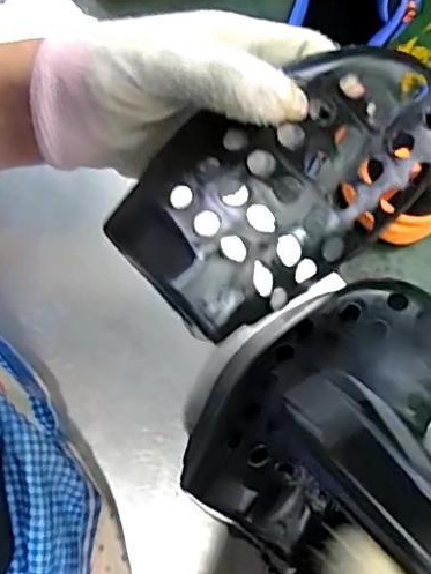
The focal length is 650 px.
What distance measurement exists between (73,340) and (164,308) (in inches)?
2.68

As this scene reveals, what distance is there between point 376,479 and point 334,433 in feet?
0.052

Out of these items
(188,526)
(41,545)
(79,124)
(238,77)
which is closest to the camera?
(238,77)

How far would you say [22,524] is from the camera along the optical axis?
14.68 inches

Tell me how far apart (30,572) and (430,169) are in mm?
300

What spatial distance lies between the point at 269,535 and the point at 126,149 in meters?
0.168

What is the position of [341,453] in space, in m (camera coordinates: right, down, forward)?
(0.035, 0.045, 0.190)

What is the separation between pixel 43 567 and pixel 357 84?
310 mm

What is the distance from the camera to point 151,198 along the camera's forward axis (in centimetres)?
25.6

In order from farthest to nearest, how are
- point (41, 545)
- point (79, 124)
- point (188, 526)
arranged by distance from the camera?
1. point (188, 526)
2. point (41, 545)
3. point (79, 124)

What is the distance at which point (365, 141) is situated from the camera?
0.800 ft

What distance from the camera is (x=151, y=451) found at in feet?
1.457

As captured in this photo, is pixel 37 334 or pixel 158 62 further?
pixel 37 334

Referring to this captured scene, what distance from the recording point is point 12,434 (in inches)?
14.89

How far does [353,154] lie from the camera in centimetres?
24.5

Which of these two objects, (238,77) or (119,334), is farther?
(119,334)

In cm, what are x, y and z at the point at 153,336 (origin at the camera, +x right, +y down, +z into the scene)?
(-4.5, 3.4, 46.5)

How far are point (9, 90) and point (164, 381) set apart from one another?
24.8 cm

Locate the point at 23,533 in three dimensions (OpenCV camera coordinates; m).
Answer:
(-0.107, 0.135, 0.372)

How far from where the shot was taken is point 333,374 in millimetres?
198

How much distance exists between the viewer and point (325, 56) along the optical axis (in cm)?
25.4

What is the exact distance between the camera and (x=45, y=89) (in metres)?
0.252

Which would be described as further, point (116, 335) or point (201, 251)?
point (116, 335)
